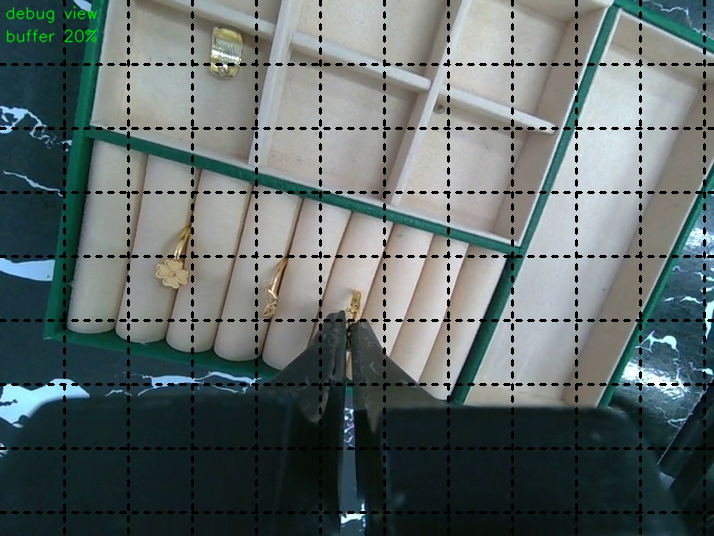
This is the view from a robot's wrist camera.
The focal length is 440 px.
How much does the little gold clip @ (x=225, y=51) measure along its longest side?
14 millimeters
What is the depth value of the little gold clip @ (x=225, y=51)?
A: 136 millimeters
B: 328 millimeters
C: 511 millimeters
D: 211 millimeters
A
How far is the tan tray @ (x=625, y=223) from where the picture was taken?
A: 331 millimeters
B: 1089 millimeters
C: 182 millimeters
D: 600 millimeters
C
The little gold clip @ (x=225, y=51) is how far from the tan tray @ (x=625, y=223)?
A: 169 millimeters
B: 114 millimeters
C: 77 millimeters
A
